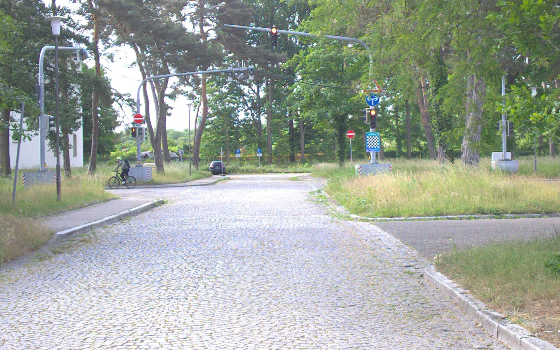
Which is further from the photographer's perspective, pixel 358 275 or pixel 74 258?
pixel 74 258

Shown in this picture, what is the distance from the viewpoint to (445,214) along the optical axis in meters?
24.1

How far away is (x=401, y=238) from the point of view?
61.5 ft

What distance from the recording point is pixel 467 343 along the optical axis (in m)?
8.50

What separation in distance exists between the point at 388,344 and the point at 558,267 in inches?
119

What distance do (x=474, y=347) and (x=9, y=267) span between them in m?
8.86

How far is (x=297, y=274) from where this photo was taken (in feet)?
42.4

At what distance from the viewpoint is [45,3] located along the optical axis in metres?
58.1

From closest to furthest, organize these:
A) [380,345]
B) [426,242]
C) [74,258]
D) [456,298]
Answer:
[380,345]
[456,298]
[74,258]
[426,242]

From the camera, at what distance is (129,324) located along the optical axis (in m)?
9.10

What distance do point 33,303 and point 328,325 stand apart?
362 centimetres

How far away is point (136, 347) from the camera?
801 cm

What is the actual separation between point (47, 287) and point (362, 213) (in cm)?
1479

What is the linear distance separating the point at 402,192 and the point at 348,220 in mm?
3653

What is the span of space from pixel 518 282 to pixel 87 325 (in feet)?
14.4

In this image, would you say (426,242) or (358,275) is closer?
(358,275)

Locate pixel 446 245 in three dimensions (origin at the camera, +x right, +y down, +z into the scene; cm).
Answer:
(282, 123, 1674)

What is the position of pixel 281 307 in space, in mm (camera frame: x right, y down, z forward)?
(35, 1371, 10152)

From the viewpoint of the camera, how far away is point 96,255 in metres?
16.3

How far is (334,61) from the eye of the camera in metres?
70.9

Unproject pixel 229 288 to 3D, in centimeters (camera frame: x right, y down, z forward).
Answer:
(-56, 134, 1149)

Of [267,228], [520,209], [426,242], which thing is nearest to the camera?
[426,242]

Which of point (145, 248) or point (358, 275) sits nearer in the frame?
point (358, 275)
